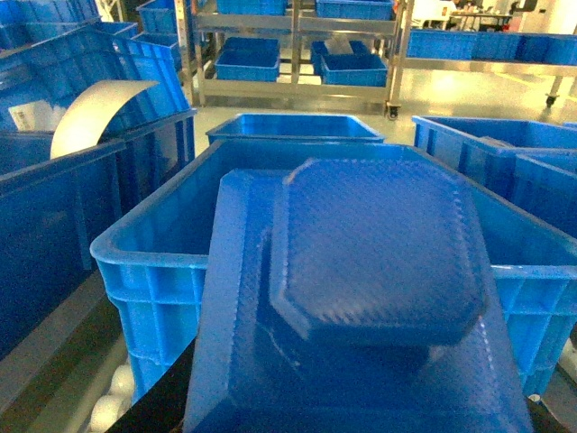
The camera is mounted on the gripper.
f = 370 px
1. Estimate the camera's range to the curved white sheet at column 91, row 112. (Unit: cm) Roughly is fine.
around 52 centimetres
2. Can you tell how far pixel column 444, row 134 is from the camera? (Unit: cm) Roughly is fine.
around 81 centimetres
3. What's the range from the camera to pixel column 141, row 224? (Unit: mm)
around 263 millimetres
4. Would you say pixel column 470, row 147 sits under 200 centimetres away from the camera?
yes
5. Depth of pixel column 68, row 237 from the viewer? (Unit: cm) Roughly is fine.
around 44 centimetres
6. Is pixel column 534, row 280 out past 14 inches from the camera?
no
